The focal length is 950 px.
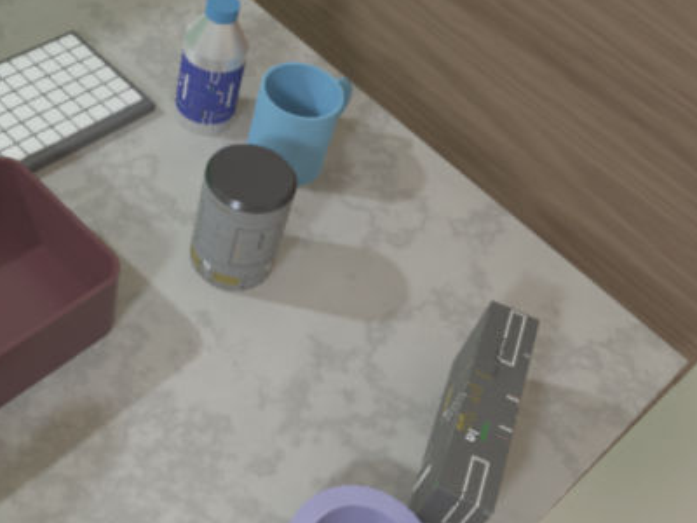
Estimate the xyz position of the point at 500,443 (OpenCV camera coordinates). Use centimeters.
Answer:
(10.3, 12.4, 66.7)

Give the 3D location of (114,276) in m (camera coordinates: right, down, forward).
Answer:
(-0.175, 0.011, 0.694)

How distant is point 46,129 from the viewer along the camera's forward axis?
2.760ft

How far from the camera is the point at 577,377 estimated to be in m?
0.838

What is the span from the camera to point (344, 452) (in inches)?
28.96

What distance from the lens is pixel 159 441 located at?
0.701 metres

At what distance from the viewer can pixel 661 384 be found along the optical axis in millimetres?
856

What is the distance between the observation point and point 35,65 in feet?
2.914

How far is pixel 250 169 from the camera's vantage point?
0.741 metres

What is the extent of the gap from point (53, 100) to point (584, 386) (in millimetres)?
542

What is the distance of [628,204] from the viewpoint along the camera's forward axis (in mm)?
1083

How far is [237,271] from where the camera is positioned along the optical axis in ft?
2.546

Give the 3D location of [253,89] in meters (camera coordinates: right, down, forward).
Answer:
(-0.098, -0.176, 0.962)
